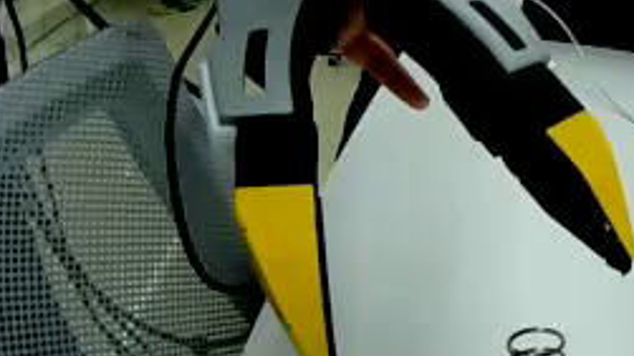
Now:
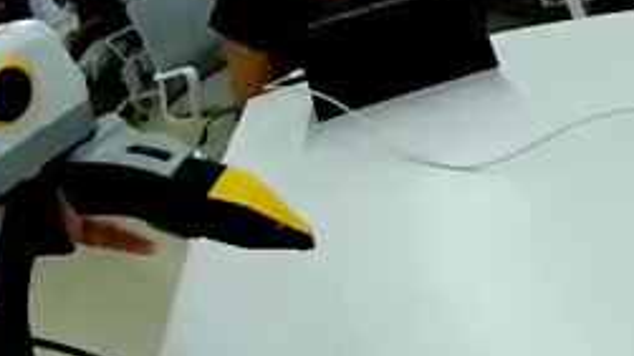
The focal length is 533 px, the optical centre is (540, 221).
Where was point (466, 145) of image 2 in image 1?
out of view
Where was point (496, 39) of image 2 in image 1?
out of view
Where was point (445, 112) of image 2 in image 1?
out of view
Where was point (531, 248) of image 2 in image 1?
out of view
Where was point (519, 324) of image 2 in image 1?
out of view
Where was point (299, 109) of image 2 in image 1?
hidden
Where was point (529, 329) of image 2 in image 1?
out of view
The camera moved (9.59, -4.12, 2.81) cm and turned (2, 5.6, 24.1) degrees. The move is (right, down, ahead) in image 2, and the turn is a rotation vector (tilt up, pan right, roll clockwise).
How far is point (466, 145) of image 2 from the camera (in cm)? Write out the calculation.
In image 1: out of view, so can't triangulate
Estimated depth ≈ 48.4 cm
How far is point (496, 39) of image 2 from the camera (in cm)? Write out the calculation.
In image 1: out of view, so can't triangulate
Estimated depth ≈ 72.9 cm
